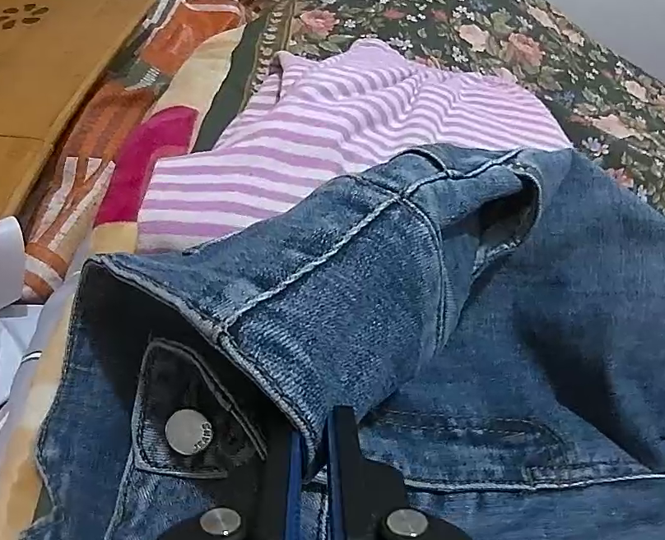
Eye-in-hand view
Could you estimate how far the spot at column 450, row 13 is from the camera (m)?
about 0.580 m

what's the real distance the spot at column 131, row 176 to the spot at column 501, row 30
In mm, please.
about 508 mm

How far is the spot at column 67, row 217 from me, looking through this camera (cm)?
about 38.2 cm

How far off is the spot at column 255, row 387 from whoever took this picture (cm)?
about 11.8 cm

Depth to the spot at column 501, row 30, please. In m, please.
about 0.581 m

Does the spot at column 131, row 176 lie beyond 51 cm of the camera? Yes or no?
no

